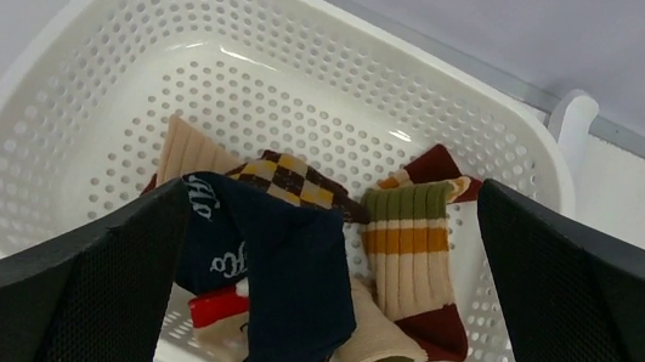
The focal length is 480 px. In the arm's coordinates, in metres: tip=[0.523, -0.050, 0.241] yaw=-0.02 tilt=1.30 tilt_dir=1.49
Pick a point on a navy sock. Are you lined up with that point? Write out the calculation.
Navy sock: pixel (277, 281)
Going straight down, the gripper lands at: (287, 259)
Offset right in the picture ≈ -0.005 m
Offset up in the picture ≈ -0.011 m
Picture right, in the arm's axes = (cos(yaw), sin(yaw)) = (cos(-0.02), sin(-0.02)) = (1.000, -0.020)
Picture up, in the arm's axes = (-sin(yaw), cos(yaw)) = (0.020, 1.000)
Move = offset right × picture right + offset up × picture up = -0.005 × (1.000, -0.020) + (-0.011) × (0.020, 1.000) = (-0.005, -0.011) m
Goal = tip + move = (0.523, -0.050) + (-0.005, -0.011) = (0.518, -0.061) m
Length of the move = √((-0.005)² + (-0.011)²) = 0.012 m
Lined up (within 0.02 m)? 0.012 < 0.02, so yes
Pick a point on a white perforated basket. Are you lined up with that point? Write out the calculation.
White perforated basket: pixel (75, 124)
Going straight down, the gripper lands at: (287, 259)
Offset right in the picture ≈ -0.144 m
Offset up in the picture ≈ 0.101 m
Picture right, in the arm's axes = (cos(yaw), sin(yaw)) = (cos(-0.02), sin(-0.02)) = (1.000, -0.020)
Picture up, in the arm's axes = (-sin(yaw), cos(yaw)) = (0.020, 1.000)
Move = offset right × picture right + offset up × picture up = -0.144 × (1.000, -0.020) + 0.101 × (0.020, 1.000) = (-0.142, 0.104) m
Goal = tip + move = (0.523, -0.050) + (-0.142, 0.104) = (0.381, 0.054) m
Length of the move = √((-0.142)² + 0.104²) = 0.176 m
Lined up (within 0.02 m)? 0.176 ≥ 0.02, so no
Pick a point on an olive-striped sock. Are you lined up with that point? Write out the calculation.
Olive-striped sock: pixel (409, 245)
Going straight down, the gripper lands at: (287, 259)
Offset right in the picture ≈ 0.089 m
Offset up in the picture ≈ 0.021 m
Picture right, in the arm's axes = (cos(yaw), sin(yaw)) = (cos(-0.02), sin(-0.02)) = (1.000, -0.020)
Picture up, in the arm's axes = (-sin(yaw), cos(yaw)) = (0.020, 1.000)
Move = offset right × picture right + offset up × picture up = 0.089 × (1.000, -0.020) + 0.021 × (0.020, 1.000) = (0.089, 0.019) m
Goal = tip + move = (0.523, -0.050) + (0.089, 0.019) = (0.612, -0.031) m
Length of the move = √(0.089² + 0.019²) = 0.091 m
Lined up (within 0.02 m)? 0.091 ≥ 0.02, so no
